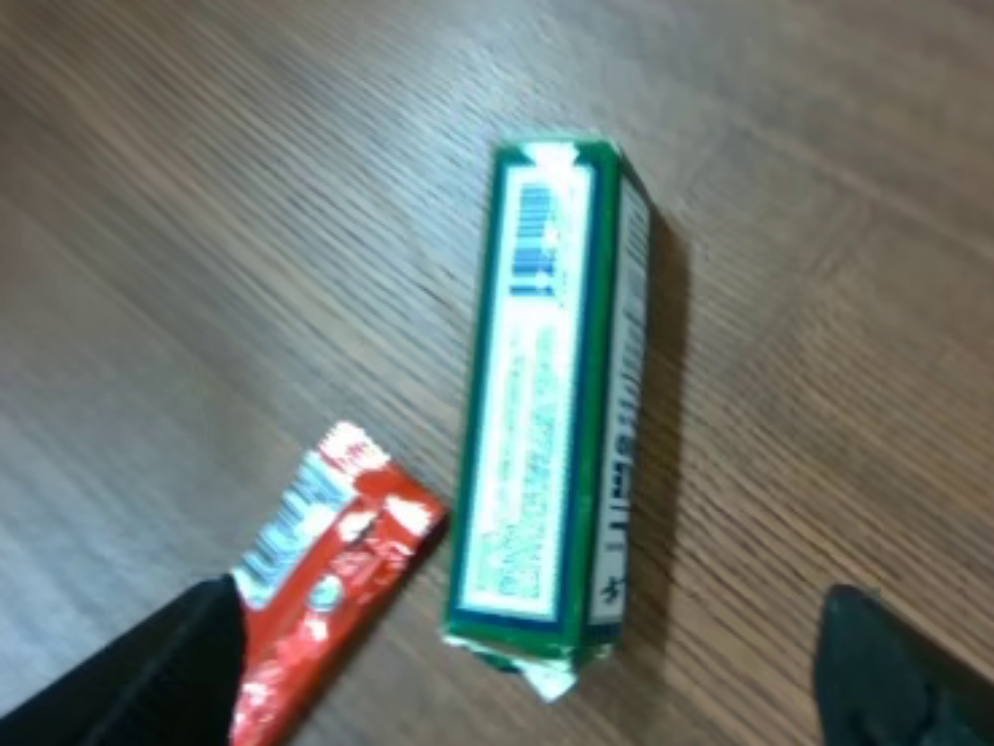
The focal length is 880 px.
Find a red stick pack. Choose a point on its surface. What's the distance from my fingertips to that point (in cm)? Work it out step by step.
Where the fingertips would meet: pixel (526, 625), depth ≈ 9.5 cm
Red stick pack: pixel (329, 558), depth ≈ 18.9 cm
Forward = object depth − fingertip depth = 18.9 − 9.5 = 9.4 cm
Right of the fingertips ≈ -4.3 cm
Down from the fingertips ≈ 2.0 cm
Total distance = √(forward² + right² + down²) = √(9.4² + (-4.3)² + 2.0²) = 10.5 cm
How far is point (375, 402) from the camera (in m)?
0.20
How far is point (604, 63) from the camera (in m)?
0.21
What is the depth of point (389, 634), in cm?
18.9
